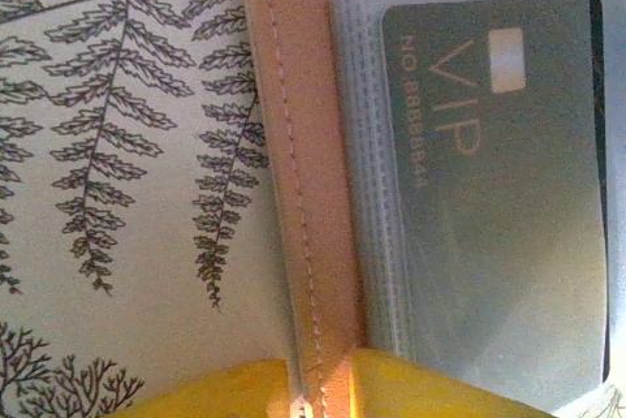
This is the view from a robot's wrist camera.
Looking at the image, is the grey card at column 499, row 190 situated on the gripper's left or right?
Right.
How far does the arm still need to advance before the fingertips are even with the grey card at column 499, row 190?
0.6 in.
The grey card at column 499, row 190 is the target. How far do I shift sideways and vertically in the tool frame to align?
Right by 1.3 in, up by 1.2 in.
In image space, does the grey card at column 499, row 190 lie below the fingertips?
No.
